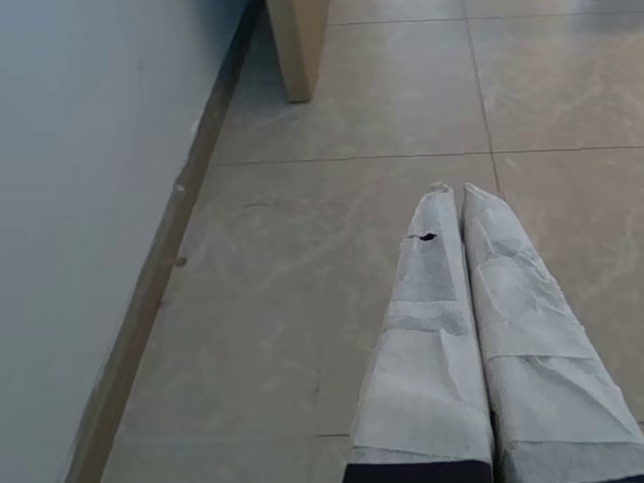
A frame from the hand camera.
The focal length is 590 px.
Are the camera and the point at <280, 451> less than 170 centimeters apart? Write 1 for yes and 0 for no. 1
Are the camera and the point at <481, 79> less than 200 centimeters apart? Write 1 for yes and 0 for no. 1
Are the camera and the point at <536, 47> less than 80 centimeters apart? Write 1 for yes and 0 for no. 0
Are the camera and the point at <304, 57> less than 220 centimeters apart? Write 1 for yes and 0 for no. 1
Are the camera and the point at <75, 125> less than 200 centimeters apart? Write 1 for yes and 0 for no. 1
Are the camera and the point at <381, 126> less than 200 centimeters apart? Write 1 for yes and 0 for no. 1
